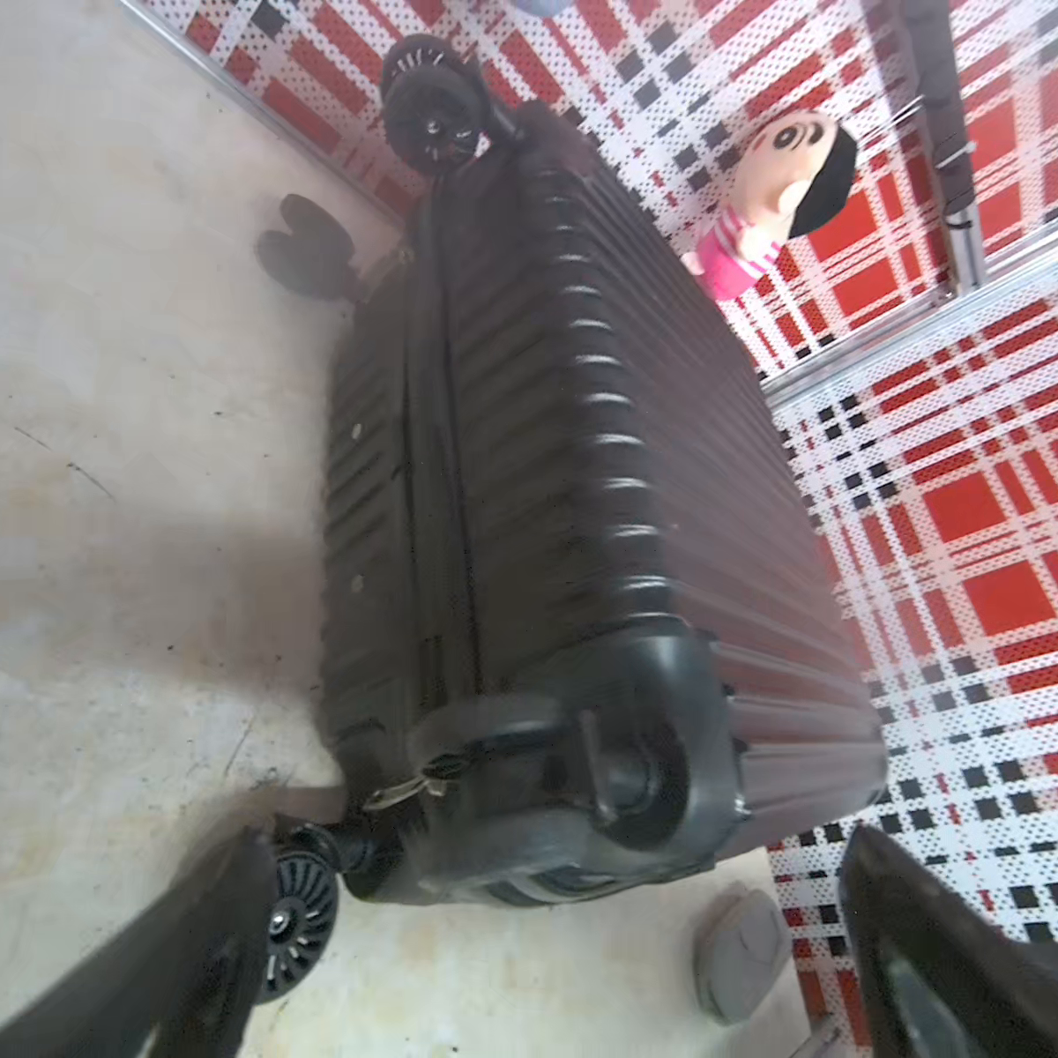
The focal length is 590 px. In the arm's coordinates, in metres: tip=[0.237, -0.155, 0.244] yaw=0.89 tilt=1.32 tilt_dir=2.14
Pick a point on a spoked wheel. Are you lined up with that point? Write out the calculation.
Spoked wheel: at (307, 905)
Spot straight below the gripper: (40, 964)
Gap right in the picture: about 0.072 m
Gap up in the picture: about 0.021 m
Picture right, in the arm's axes = (cos(yaw), sin(yaw)) = (cos(0.89), sin(0.89)) = (0.629, 0.777)
Picture up, in the arm's axes = (-sin(yaw), cos(yaw)) = (-0.777, 0.629)
Move = gap right * picture right + gap up * picture up = 0.072 * (0.629, 0.777) + 0.021 * (-0.777, 0.629) = (0.029, 0.069) m
New position = tip + move = (0.237, -0.155) + (0.029, 0.069) = (0.266, -0.086) m
Length of the move = sqrt(0.029^2 + 0.069^2) = 0.075 m
Lined up (within 0.02 m)? 0.075 >= 0.02, so no
